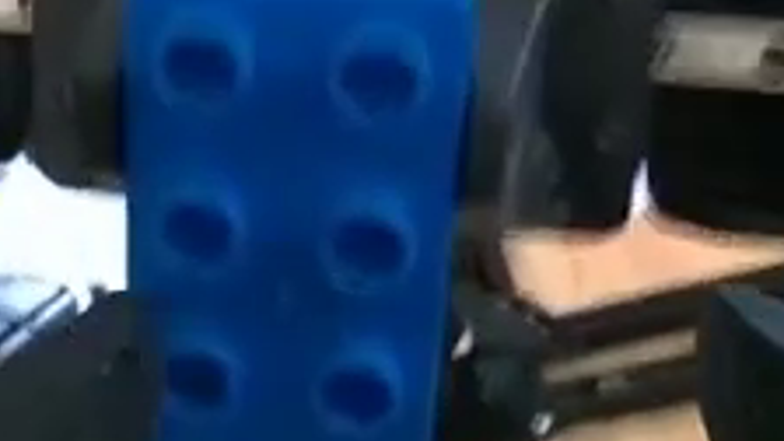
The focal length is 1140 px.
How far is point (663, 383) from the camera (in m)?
0.59
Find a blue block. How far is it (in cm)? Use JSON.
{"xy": [299, 33], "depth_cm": 10.6}
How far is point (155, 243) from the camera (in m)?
0.11
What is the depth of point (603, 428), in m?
0.59
